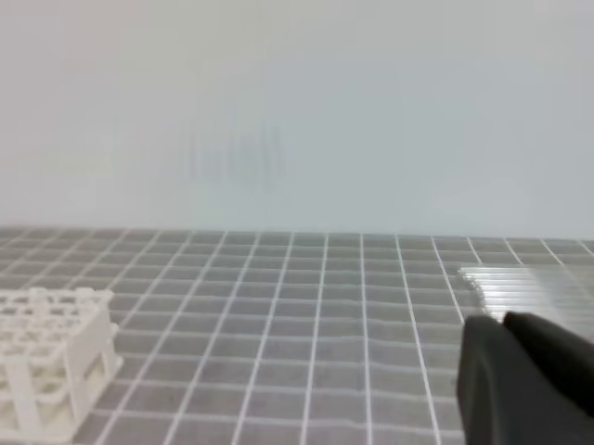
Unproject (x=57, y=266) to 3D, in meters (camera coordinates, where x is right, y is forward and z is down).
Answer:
(-0.275, 0.678, 0.034)

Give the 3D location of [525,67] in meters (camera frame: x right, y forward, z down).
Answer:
(0.273, 0.653, -0.196)

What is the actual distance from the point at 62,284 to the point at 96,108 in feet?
0.80

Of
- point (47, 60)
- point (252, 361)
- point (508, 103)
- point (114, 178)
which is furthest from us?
point (114, 178)

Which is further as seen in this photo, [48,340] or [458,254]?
[458,254]

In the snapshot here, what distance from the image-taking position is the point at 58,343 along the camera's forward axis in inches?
15.09

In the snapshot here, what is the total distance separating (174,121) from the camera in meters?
0.73

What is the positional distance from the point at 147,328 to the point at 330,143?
331mm

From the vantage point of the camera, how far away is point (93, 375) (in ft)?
1.38

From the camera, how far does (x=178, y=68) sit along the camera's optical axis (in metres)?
0.70

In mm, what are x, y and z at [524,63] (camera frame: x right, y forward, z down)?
(272, 651, -200)

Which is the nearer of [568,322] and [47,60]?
[568,322]

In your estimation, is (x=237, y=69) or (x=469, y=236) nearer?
(x=237, y=69)

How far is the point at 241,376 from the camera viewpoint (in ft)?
1.50

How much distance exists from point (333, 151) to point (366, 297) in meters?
0.22

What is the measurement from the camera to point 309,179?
73.7cm

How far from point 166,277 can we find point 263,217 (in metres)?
0.18

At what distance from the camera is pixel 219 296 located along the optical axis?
595 mm

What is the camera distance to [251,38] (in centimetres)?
67.1

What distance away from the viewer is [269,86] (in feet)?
2.27

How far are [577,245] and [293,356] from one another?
43.6cm

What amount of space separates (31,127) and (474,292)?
0.60 m

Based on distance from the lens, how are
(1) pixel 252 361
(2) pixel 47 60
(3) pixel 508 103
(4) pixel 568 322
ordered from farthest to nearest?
(2) pixel 47 60 > (3) pixel 508 103 > (4) pixel 568 322 > (1) pixel 252 361
